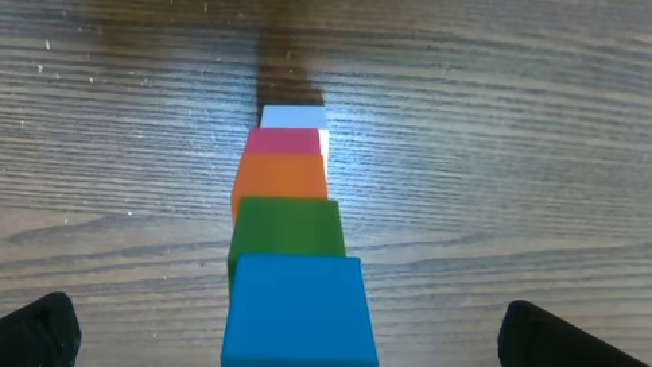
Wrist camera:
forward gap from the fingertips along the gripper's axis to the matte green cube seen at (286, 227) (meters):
0.018
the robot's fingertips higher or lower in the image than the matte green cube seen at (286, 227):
lower
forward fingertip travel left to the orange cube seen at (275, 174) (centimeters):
3.9
